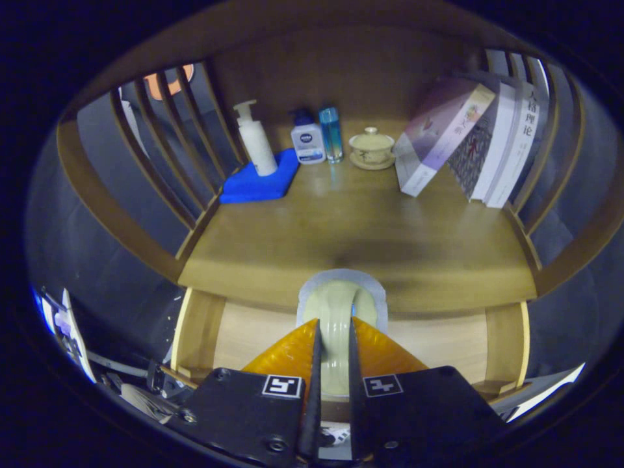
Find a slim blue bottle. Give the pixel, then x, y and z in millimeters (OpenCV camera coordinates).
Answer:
(331,133), at (32, -213, 343)

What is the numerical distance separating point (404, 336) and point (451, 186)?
29.3 centimetres

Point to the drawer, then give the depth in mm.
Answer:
(432, 341), 226 mm

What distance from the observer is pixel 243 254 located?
0.952 ft

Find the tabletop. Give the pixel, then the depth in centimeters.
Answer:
(361, 240), 26.5 centimeters

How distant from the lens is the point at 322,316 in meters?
0.130

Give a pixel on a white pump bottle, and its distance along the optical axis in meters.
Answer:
(255, 140), 0.333 meters

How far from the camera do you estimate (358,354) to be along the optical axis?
0.284 ft

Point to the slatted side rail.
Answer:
[571,166]

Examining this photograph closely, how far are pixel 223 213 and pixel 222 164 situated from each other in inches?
4.72

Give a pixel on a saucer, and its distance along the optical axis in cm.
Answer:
[372,165], 34.6 cm

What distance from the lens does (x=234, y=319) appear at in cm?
32.9

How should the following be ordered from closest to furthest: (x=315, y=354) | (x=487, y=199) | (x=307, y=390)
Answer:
(x=307, y=390)
(x=315, y=354)
(x=487, y=199)

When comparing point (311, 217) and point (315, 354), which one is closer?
point (315, 354)

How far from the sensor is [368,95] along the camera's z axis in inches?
11.29

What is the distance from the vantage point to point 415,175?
0.268m

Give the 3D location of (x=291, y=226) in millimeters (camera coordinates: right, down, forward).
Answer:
(-30, -13, 307)

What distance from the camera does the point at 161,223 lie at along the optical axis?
280 millimetres

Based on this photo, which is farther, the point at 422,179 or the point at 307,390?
the point at 422,179

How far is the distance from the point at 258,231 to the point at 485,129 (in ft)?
1.241

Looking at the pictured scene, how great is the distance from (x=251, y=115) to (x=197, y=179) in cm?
16.1

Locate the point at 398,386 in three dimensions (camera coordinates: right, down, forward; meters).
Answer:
(0.030, 0.066, 0.052)

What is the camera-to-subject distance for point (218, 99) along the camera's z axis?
0.996 ft
